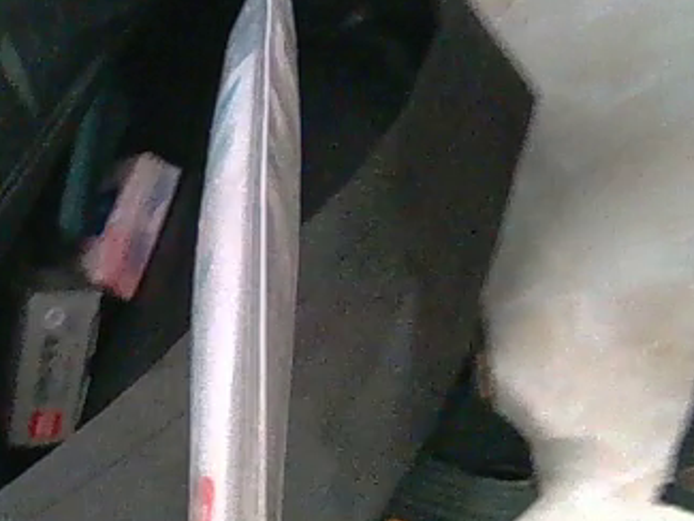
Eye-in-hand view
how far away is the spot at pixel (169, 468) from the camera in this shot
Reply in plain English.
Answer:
Approximately 0.245 m.
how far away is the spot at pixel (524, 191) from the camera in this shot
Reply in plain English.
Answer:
Approximately 0.336 m.
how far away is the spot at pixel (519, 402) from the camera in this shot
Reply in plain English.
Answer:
Approximately 0.306 m.
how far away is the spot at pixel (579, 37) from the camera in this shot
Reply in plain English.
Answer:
Approximately 0.343 m.
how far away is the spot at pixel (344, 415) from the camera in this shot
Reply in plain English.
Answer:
Approximately 0.257 m.
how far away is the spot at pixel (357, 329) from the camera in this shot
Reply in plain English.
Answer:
Approximately 0.250 m.
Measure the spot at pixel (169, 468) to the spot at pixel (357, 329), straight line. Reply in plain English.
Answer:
Estimated: 0.070 m.
